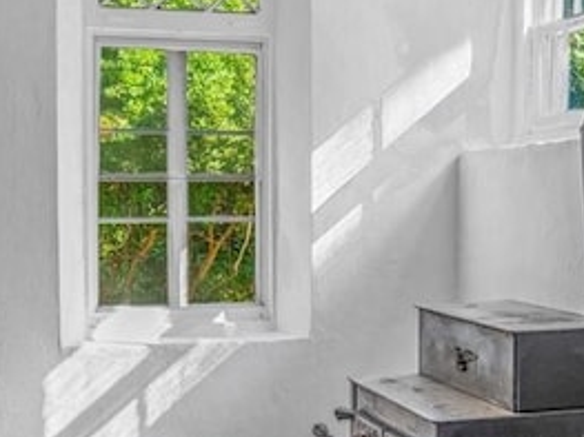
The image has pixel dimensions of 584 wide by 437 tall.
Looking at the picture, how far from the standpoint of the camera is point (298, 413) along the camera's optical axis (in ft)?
17.5

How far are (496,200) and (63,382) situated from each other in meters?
2.13

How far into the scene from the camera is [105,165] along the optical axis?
5365 mm

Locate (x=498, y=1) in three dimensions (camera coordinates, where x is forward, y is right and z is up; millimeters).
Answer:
(5470, 1041, 1097)

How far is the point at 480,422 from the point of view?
303 cm

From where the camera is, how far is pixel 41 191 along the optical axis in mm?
4956

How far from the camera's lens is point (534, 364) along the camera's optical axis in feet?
10.1

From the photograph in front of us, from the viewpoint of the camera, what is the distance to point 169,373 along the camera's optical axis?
5162mm

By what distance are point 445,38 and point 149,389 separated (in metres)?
2.23

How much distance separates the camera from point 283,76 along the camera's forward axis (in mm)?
5444

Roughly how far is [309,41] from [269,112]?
0.42 meters

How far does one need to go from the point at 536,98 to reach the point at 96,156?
215 cm

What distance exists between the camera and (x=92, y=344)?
16.7ft

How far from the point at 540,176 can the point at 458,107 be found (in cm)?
102

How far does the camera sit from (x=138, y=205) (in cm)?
542

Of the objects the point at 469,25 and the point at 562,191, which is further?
the point at 469,25

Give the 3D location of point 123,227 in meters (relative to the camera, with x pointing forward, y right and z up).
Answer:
(5.40, -0.82, -0.04)

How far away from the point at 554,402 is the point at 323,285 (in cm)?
233

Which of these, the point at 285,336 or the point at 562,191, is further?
the point at 285,336

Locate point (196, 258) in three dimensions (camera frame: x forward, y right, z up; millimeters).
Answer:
(5511, -473, -198)
